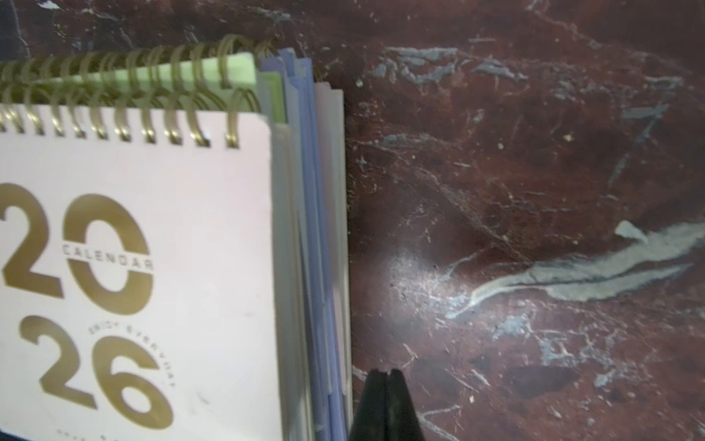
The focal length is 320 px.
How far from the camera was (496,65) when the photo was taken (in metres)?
0.11

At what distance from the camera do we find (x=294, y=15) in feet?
0.45

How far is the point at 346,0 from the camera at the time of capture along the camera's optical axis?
0.13 m

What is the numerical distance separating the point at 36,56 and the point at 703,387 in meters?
0.36

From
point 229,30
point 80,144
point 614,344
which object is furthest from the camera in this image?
point 229,30

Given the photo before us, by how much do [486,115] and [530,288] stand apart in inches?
2.70

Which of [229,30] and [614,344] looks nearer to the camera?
[614,344]

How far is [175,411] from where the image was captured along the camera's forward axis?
0.12m

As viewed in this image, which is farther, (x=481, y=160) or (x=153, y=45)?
(x=153, y=45)

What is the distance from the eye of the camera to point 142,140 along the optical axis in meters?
0.09

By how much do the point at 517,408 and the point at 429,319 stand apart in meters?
0.05

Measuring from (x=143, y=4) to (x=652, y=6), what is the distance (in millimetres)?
217

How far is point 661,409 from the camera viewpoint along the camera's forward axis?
12.0 centimetres

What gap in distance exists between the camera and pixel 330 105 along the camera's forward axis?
5.08 inches

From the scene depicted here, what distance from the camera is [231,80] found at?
9.3 cm

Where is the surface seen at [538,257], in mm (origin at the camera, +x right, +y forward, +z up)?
(75, 124, -14)

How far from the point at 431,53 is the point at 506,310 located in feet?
0.34

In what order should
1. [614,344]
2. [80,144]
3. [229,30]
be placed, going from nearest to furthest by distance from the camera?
1. [80,144]
2. [614,344]
3. [229,30]

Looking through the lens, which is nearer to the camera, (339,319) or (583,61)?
(583,61)

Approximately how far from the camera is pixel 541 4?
0.339 feet

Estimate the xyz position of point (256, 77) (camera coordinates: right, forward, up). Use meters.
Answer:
(-0.026, 0.091, 0.037)

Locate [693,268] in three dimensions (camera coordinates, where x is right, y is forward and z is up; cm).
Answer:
(12.3, 10.5, -1.6)

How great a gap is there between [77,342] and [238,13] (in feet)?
0.45
